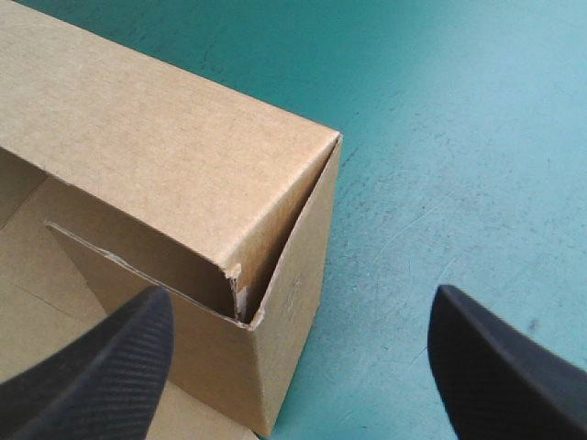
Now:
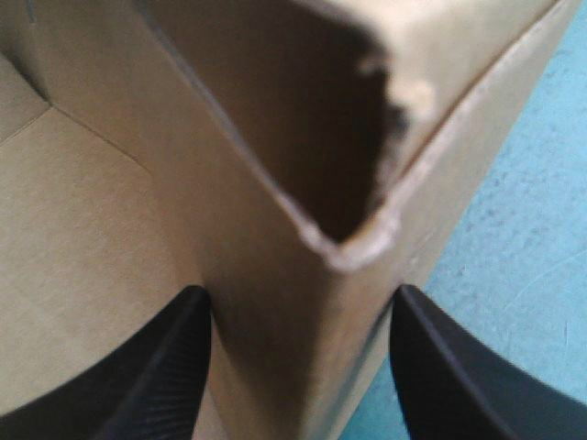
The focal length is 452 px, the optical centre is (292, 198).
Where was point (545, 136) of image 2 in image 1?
[391, 149]
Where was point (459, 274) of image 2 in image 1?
[345, 245]
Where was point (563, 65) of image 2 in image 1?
[399, 101]
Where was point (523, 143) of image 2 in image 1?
[378, 156]
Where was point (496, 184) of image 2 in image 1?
[363, 185]
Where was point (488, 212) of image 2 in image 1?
[359, 203]
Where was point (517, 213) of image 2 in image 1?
[377, 201]
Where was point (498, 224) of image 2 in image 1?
[366, 210]
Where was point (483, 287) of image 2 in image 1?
[360, 250]
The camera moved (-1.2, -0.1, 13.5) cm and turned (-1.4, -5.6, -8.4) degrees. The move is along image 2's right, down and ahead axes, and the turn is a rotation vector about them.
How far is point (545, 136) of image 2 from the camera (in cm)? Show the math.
Match in image 1: (391, 149)
Lens distortion: small
Corrected for the turn = (391, 149) rotated by (1.4, 5.6, 8.4) degrees = (446, 155)
Parallax in x = 446 - 545 = -99 px
Pixels from centre = 446 - 292 = 154 px
Depth = (focal length · move right - pixels from centre · move ahead) / parallax = (452 · (-1.2) - 154 · 13.5) / (-99) = (-542.4 - 2079) / (-99) = -2621.4 / (-99) = 26.5 cm
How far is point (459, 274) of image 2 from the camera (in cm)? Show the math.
Match in image 1: (345, 245)
Lens distortion: small
Corrected for the turn = (345, 245) rotated by (1.4, 5.6, 8.4) degrees = (383, 245)
Parallax in x = 383 - 459 = -76 px
Pixels from centre = 383 - 292 = 91 px
Depth = (focal length · move right - pixels from centre · move ahead) / parallax = (452 · (-1.2) - 91 · 13.5) / (-76) = (-542.4 - 1228.5) / (-76) = -1770.9 / (-76) = 23.3 cm
